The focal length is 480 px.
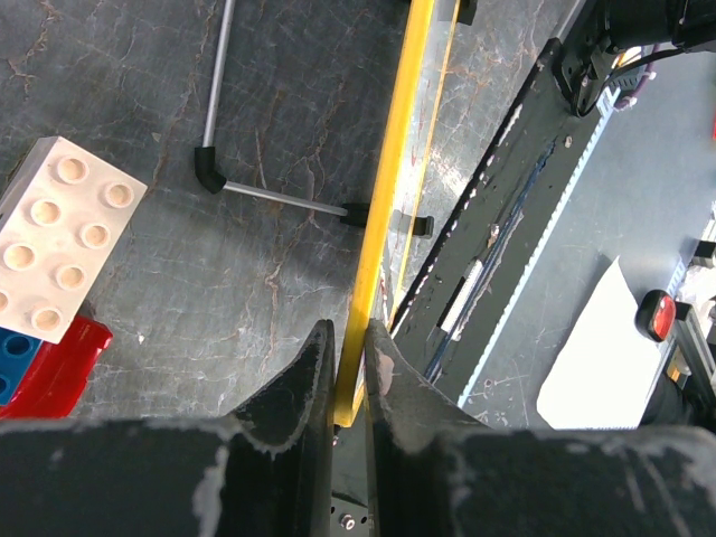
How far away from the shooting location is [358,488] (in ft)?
0.17

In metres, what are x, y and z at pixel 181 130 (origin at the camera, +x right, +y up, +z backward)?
(-0.092, 0.072, -0.250)

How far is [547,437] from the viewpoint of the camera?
0.03 m

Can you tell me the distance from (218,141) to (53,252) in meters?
0.12

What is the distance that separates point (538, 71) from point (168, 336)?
1.237 ft

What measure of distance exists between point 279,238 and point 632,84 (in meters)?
0.46

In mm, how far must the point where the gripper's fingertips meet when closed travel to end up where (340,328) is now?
196

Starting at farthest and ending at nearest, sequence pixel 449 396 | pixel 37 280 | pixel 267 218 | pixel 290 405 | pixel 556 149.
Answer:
pixel 556 149, pixel 449 396, pixel 267 218, pixel 37 280, pixel 290 405

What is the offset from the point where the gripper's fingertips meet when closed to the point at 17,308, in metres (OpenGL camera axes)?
(-0.108, 0.006, -0.006)

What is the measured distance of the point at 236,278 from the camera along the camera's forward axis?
286 millimetres

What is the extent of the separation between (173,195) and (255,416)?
20.3 centimetres

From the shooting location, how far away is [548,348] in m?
0.53

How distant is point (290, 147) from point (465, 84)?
0.17 m

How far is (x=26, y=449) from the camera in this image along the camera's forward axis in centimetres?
3.4

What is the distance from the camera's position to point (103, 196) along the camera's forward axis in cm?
16.4

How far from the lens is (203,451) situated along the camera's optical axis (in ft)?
0.11

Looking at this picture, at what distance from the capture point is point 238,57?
0.26 meters

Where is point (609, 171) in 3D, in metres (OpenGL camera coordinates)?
(0.280, 0.108, -0.539)

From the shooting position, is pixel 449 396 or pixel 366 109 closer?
pixel 366 109

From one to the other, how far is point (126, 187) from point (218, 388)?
6.33 inches

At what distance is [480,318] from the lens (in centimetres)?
43.9

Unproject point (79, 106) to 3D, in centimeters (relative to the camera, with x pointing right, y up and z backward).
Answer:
(-12.8, 7.4, -22.0)

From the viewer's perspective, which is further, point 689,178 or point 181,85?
point 689,178

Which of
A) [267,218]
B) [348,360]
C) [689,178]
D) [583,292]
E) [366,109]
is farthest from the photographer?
[689,178]

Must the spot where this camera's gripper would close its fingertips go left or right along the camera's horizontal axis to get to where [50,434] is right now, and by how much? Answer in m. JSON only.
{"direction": "left", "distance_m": 0.020}

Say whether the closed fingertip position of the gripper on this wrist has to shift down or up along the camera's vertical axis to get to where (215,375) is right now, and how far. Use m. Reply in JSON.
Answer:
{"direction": "down", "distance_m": 0.045}

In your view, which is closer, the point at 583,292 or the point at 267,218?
the point at 267,218
